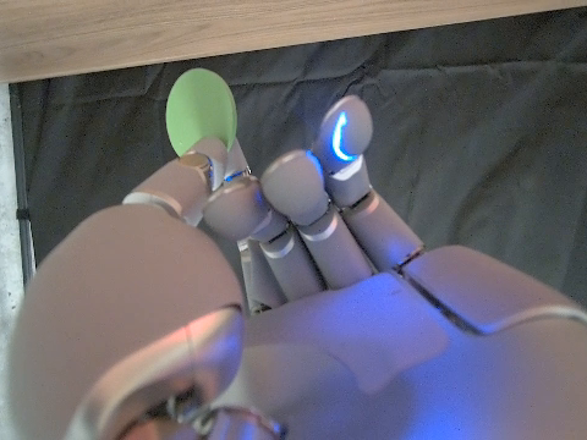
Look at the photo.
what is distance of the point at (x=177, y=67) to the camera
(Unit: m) It's roughly 0.518 meters from the lens.
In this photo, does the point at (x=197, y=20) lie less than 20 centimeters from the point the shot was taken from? No
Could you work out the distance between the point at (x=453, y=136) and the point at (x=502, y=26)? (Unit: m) Just about 0.167 meters.
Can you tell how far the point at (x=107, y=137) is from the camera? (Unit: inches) 22.0 inches, roughly.
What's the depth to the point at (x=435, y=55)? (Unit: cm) The depth is 48.9 centimeters.
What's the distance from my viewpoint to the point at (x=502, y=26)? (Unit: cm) Maybe 47.7 centimeters.
